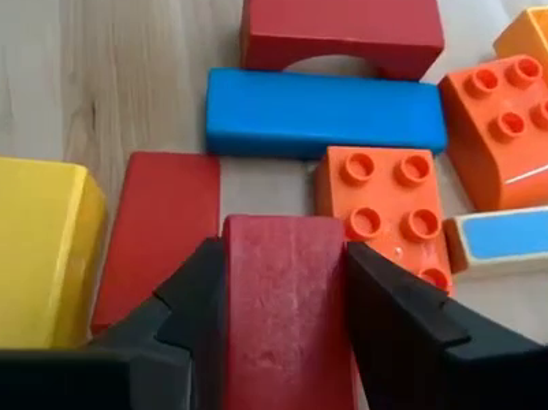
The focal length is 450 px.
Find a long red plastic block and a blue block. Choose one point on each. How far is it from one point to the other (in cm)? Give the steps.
Long red plastic block: at (167, 216), depth ≈ 12.1 cm
Blue block: at (280, 114), depth ≈ 12.7 cm
Gap across the image ≈ 4.2 cm
Depth gap = 12.7 - 12.1 = 0.6 cm
Distance = sqrt(gap across the image^2 + depth gap^2) = sqrt(4.2^2 + 0.6^2) = 4.2 cm
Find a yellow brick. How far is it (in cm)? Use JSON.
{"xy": [12, 245], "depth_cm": 9.8}
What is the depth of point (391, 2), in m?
0.128
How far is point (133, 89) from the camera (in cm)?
13.6
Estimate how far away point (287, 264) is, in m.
0.093
